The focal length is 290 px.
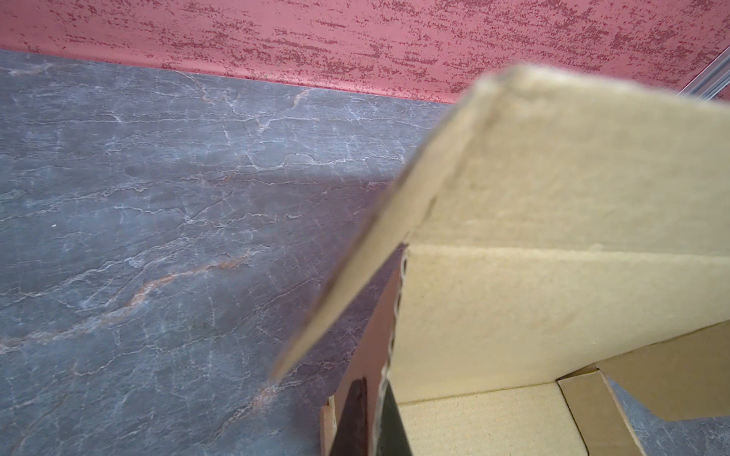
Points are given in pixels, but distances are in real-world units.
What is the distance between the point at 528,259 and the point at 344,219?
0.756 feet

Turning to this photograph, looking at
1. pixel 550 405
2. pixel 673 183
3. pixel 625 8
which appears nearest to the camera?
pixel 673 183

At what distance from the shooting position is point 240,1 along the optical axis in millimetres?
341

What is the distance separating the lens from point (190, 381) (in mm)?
195

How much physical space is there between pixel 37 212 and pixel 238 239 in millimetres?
151

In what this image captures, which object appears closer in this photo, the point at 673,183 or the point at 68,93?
the point at 673,183

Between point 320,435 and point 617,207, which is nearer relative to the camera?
point 617,207

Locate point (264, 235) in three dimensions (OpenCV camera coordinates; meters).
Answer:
(-0.090, 0.006, 0.265)

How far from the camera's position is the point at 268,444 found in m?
0.186

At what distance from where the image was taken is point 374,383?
8.1cm

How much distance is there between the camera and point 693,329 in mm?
154

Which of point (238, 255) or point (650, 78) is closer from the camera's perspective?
point (238, 255)

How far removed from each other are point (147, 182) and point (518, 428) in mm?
363

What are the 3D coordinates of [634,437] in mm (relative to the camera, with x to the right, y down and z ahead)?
(182, 133, 196)

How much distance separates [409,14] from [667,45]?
0.445 metres

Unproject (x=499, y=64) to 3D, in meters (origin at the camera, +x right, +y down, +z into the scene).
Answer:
(0.207, -0.235, 0.449)

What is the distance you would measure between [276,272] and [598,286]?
21.6cm

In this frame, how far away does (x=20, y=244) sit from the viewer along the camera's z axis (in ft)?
0.719

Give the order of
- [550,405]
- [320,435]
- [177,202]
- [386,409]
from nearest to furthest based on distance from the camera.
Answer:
[386,409]
[320,435]
[550,405]
[177,202]

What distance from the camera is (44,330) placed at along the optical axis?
0.194 m

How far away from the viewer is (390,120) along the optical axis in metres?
0.399

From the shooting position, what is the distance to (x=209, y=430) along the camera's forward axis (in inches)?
7.23

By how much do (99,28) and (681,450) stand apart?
2.287ft
